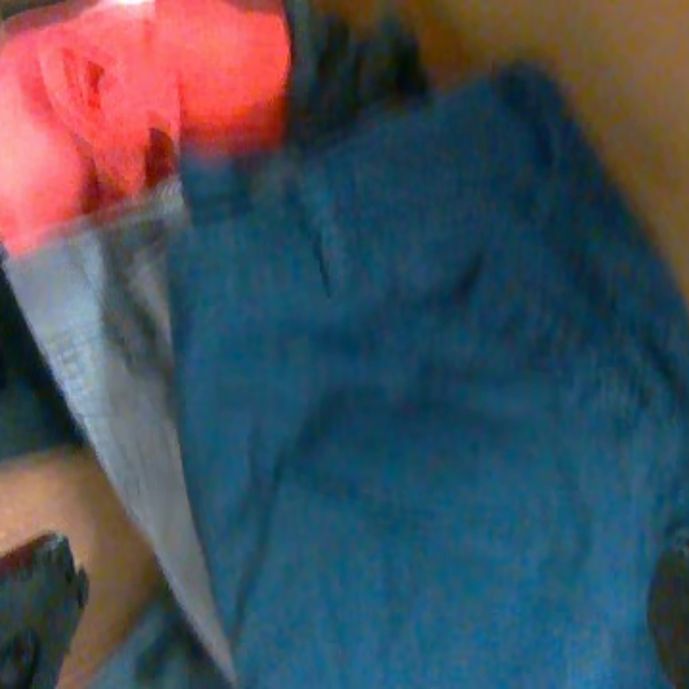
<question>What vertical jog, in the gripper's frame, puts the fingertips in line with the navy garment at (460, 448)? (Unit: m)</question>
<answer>Down 0.057m.</answer>
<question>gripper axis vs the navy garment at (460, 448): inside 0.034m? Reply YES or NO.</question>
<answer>NO.</answer>
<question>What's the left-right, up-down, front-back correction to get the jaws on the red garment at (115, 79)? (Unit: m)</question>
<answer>Left 0.099m, up 0.064m, forward 0.192m.</answer>
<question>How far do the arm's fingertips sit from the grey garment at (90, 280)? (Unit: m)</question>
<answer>About 0.167m.</answer>
